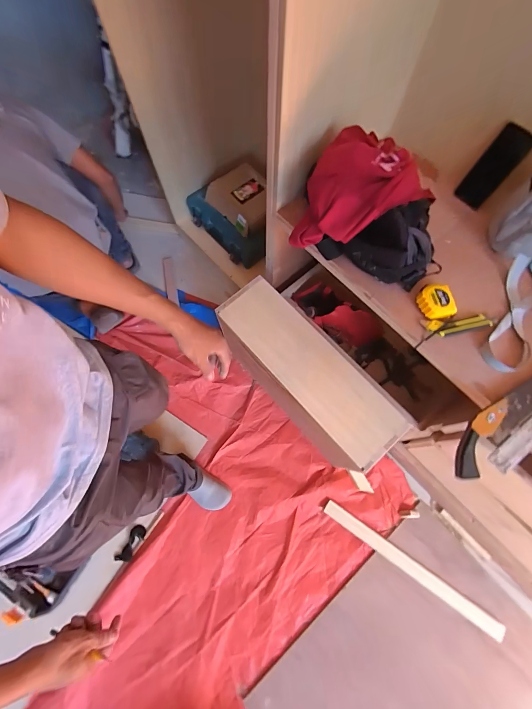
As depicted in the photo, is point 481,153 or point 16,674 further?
point 481,153

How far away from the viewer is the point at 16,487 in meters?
0.289

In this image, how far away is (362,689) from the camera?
3.016 ft

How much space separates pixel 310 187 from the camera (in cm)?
61.8

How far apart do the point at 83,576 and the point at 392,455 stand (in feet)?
3.692

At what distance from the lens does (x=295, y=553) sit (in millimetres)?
1075

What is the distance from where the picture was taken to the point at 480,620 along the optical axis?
969mm

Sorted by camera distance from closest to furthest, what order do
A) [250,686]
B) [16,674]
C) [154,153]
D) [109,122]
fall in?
1. [16,674]
2. [250,686]
3. [154,153]
4. [109,122]

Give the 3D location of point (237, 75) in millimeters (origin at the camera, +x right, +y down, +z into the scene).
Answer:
(-69, -689, 765)

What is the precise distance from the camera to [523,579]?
96.7 cm

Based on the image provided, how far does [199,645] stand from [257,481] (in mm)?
494

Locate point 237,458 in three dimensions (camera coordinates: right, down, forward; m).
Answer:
(-0.108, 0.393, 1.171)

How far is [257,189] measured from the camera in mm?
1225

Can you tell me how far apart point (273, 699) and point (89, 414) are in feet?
3.555

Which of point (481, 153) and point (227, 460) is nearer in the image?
point (481, 153)

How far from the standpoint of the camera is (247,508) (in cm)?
111.3

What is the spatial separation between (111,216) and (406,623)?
185.0 centimetres

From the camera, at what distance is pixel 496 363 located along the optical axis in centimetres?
63.2

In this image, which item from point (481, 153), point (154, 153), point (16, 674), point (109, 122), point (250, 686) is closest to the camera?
point (16, 674)

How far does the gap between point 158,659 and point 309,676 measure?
0.467m

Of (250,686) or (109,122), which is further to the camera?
(109,122)

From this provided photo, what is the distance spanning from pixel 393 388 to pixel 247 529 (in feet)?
2.383

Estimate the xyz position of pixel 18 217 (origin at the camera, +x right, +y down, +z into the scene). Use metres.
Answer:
(-0.252, -0.140, 0.316)
